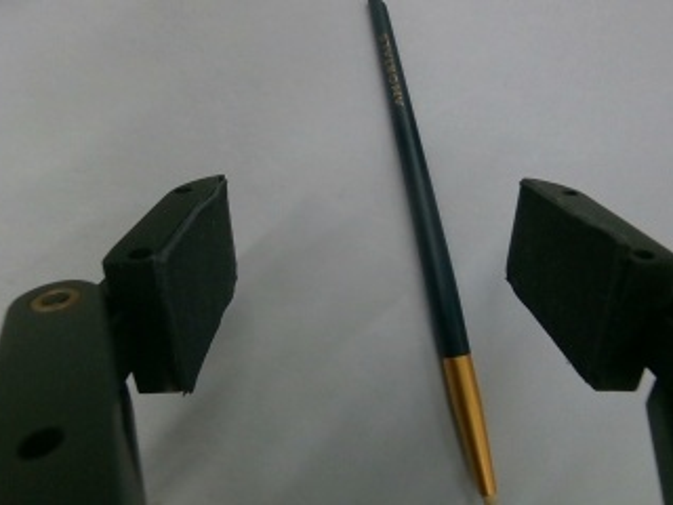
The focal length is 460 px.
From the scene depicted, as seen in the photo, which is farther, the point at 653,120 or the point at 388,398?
the point at 653,120

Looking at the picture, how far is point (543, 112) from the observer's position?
0.462 feet

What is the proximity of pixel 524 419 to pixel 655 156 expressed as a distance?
0.093 meters

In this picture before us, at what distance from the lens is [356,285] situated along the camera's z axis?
0.418ft

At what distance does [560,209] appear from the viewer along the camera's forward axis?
9.1 centimetres

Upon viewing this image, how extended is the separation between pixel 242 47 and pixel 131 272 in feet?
0.297

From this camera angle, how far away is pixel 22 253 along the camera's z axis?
0.401ft

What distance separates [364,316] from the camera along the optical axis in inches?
4.97

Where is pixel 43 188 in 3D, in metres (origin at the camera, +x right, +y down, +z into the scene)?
(-0.080, -0.017, 0.126)

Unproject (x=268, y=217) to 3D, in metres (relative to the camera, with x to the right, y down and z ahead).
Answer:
(-0.019, -0.010, 0.129)

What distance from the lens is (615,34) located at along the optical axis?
5.79 inches

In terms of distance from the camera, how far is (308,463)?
118 mm

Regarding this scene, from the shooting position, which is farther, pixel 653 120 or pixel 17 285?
pixel 653 120

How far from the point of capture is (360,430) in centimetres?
12.1

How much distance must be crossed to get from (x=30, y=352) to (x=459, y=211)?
10.8cm

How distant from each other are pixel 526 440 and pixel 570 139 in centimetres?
9.1

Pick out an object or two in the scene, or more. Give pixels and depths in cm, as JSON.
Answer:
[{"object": "slim pen", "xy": [427, 238], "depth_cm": 12.9}, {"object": "dark green pen", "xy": [423, 198], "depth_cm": 13.1}]
